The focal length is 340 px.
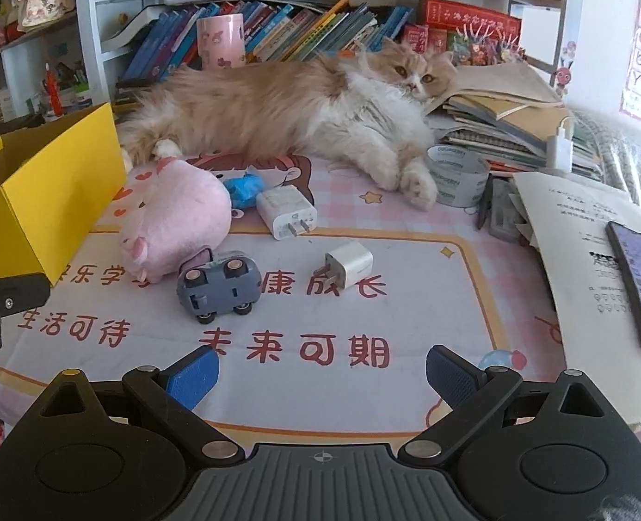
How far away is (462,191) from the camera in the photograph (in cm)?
35.5

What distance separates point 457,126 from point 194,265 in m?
0.37

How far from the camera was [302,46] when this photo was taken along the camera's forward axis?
22.62 inches

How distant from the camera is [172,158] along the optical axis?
269mm

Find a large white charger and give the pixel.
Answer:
[286,214]

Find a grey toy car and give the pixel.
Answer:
[220,288]

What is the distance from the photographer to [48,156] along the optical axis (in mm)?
243

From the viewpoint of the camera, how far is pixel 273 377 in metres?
0.21

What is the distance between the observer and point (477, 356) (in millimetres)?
223

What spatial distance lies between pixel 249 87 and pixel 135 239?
0.975 ft

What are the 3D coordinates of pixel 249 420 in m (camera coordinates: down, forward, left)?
(0.095, 0.189, 0.043)

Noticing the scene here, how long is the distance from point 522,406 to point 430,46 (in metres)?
0.68

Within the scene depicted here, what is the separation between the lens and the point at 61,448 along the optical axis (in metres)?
0.04

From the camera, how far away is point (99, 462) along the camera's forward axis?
45 millimetres

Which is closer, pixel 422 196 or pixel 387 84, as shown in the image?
pixel 422 196

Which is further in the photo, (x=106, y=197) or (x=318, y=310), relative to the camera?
(x=106, y=197)

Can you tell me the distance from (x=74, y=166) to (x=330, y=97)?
325 millimetres

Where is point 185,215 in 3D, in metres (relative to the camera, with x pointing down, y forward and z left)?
(-0.035, 0.250, 0.103)

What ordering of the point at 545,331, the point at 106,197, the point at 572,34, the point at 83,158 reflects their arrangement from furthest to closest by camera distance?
the point at 572,34 > the point at 106,197 > the point at 83,158 > the point at 545,331

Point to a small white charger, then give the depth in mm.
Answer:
(349, 266), 257 mm
